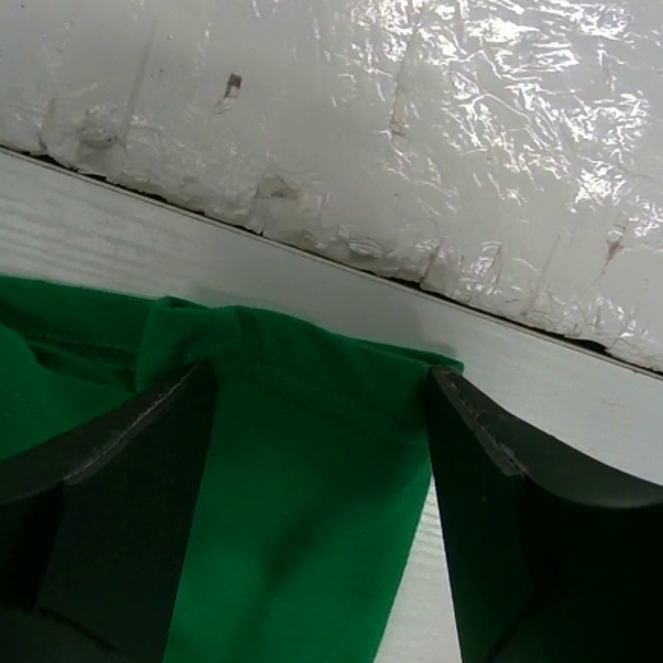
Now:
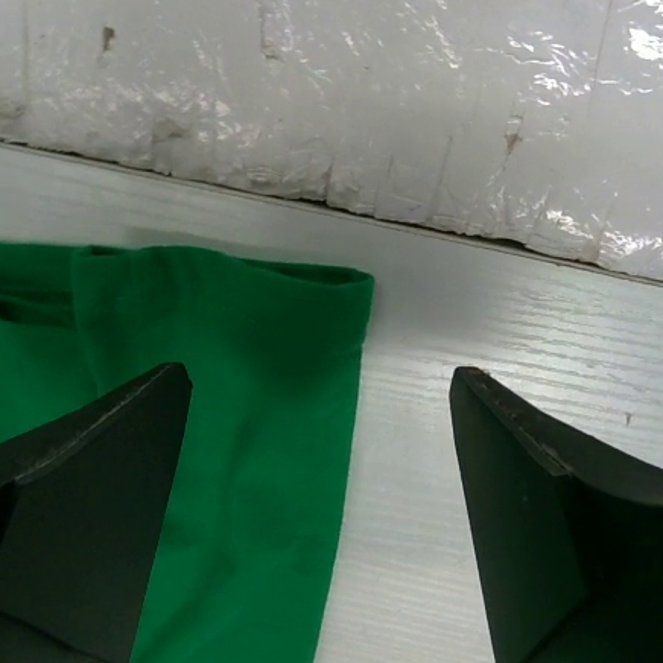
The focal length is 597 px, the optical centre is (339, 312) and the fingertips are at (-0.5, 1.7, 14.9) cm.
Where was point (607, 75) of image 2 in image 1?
out of view
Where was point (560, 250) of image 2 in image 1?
[639, 357]
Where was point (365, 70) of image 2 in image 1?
[486, 162]
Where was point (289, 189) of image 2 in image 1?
[389, 266]
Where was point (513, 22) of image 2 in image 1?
[625, 143]
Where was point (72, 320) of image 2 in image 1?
[123, 376]
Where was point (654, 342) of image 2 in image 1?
out of view
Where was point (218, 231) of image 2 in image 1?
[301, 301]
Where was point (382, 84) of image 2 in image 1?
[500, 177]
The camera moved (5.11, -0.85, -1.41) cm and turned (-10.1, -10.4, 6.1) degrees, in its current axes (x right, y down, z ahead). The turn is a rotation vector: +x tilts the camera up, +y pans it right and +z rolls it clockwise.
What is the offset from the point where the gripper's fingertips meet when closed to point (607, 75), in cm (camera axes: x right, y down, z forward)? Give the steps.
Same point in image 1: out of view, so can't triangulate
Estimated depth ≈ 14.0 cm
Right of the camera = (x − centre x) × depth / focal length = (607 − 339) × 14.0 / 597 = 6.3 cm
Down from the camera = (y − centre y) × depth / focal length = (75 − 312) × 14.0 / 597 = -5.6 cm
Offset = (right, down, depth) − fingertips = (6.3, -5.6, 14.0) − (-0.5, 1.7, 14.9) = (6.8, -7.3, -0.9) cm
If I closed now, would that point be between the fingertips? no
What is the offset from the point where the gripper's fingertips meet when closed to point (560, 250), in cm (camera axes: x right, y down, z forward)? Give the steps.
Same point in image 1: (639, 357)
Lens distortion: small
With the camera's turn undone = (639, 357) rotated by (10.1, 10.4, -6.1) degrees = (791, 208)
Parallax in x = 791 − 560 = 231 px
Pixels from centre = 791 − 339 = 452 px
Depth = (focal length × move right − pixels from centre × move ahead) / parallax = (597 × 5.11 − 452 × (-1.41)) / 231 = (3050.67 − (-637.32)) / 231 = 3687.99 / 231 = 16.0 cm
Right of the camera = (x − centre x) × depth / focal length = (560 − 339) × 16.0 / 597 = 5.9 cm
Down from the camera = (y − centre y) × depth / focal length = (250 − 312) × 16.0 / 597 = -1.7 cm
Offset = (right, down, depth) − fingertips = (5.9, -1.7, 16.0) − (-0.5, 1.7, 14.9) = (6.4, -3.4, 1.1) cm
If I closed now, would that point be between the fingertips? no
